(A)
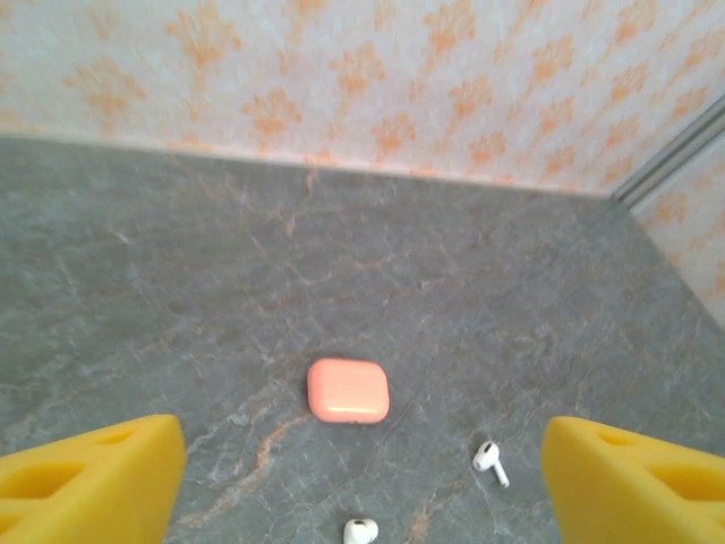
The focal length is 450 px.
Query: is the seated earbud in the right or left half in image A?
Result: Right
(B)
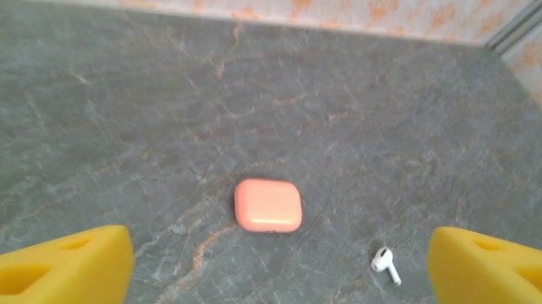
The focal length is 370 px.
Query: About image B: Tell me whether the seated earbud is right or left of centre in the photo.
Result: Right
